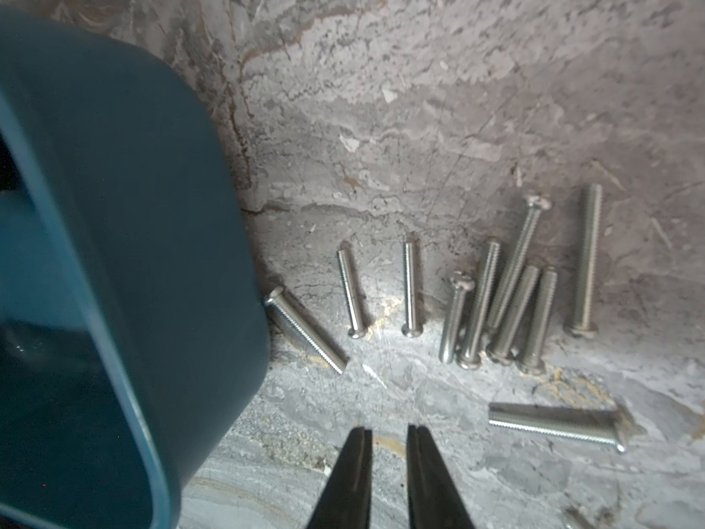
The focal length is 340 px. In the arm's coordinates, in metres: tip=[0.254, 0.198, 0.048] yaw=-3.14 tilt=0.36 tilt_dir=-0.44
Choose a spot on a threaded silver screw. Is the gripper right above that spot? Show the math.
Threaded silver screw: at (470, 361)
Going straight down, the gripper lands at: (428, 361)
Offset right in the image: about 0.016 m
Offset up in the image: about 0.008 m
Image right, in the arm's axes = (cos(yaw), sin(yaw)) = (cos(-3.14), sin(-3.14)) = (-1.000, -0.002)
Image up, in the arm's axes = (-sin(yaw), cos(yaw)) = (0.002, -1.000)
Move = offset right * image right + offset up * image up = 0.016 * (-1.000, -0.002) + 0.008 * (0.002, -1.000) = (-0.016, -0.008) m
New position = tip + move = (0.254, 0.198) + (-0.016, -0.008) = (0.238, 0.190) m
Length of the move = sqrt((-0.016)^2 + (-0.008)^2) = 0.018 m
Lined up (within 0.02 m)? 0.018 < 0.02, so yes
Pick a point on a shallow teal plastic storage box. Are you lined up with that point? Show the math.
Shallow teal plastic storage box: at (99, 330)
Going straight down, the gripper lands at: (428, 361)
Offset right in the image: about -0.066 m
Offset up in the image: about 0.035 m
Image right, in the arm's axes = (cos(yaw), sin(yaw)) = (cos(-3.14), sin(-3.14)) = (-1.000, -0.002)
Image up, in the arm's axes = (-sin(yaw), cos(yaw)) = (0.002, -1.000)
Move = offset right * image right + offset up * image up = -0.066 * (-1.000, -0.002) + 0.035 * (0.002, -1.000) = (0.066, -0.035) m
New position = tip + move = (0.254, 0.198) + (0.066, -0.035) = (0.320, 0.163) m
Length of the move = sqrt(0.066^2 + (-0.035)^2) = 0.075 m
Lined up (within 0.02 m)? 0.075 >= 0.02, so no
